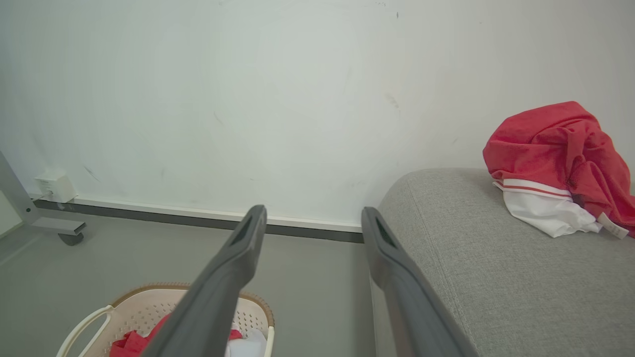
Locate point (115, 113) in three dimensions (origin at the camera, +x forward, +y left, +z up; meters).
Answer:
(0.635, 0.541, 0.228)

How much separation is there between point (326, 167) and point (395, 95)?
0.780ft

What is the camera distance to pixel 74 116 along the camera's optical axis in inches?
25.72

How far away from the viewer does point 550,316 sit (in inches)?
7.98

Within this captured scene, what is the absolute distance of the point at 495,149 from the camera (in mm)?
343

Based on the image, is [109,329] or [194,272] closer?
[109,329]

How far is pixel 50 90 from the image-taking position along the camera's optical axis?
61.8 centimetres

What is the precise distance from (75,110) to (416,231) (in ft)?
3.008

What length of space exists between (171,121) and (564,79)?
91.3cm

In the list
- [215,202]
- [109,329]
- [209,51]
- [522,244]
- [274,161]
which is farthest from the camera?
[215,202]

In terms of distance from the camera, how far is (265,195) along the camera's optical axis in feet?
2.378

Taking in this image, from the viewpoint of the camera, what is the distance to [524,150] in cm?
30.7

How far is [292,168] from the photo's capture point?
0.664m

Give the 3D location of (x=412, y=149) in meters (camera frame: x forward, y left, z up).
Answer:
(0.597, -0.238, 0.118)

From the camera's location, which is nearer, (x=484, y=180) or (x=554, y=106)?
(x=554, y=106)

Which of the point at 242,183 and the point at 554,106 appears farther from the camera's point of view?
the point at 242,183

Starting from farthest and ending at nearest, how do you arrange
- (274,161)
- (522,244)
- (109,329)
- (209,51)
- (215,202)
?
(215,202)
(274,161)
(209,51)
(109,329)
(522,244)

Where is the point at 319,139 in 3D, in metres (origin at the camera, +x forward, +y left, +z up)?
(0.611, -0.008, 0.148)

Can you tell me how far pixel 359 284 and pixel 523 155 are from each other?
471 millimetres

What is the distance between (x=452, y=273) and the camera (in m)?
0.271

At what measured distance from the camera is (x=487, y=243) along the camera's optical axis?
284mm

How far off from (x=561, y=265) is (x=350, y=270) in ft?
1.603

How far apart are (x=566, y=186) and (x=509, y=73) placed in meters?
0.323
